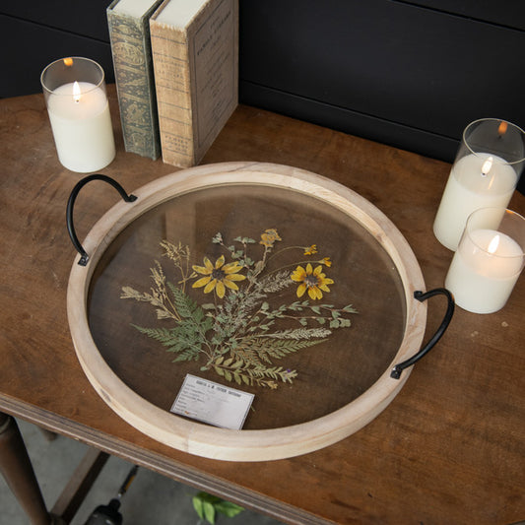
measured depth of the pressed flower arrangement at pixel <241, 307> (cm):
109.1
measured depth of the wooden tray at pixel <289, 245> (cm):
115.2
measured depth of the book spine at pixel <135, 83> (cm):
115.7
measured depth of the black metal handle at pixel <72, 203> (cm):
108.0
measured depth of the glass candle holder at pixel <480, 175> (cm):
111.4
measured depth of the white label card at pixel <212, 403> (cm):
101.8
pixel <495, 243> range from camera (cm):
107.4
pixel <523, 138> depth value (cm):
112.8
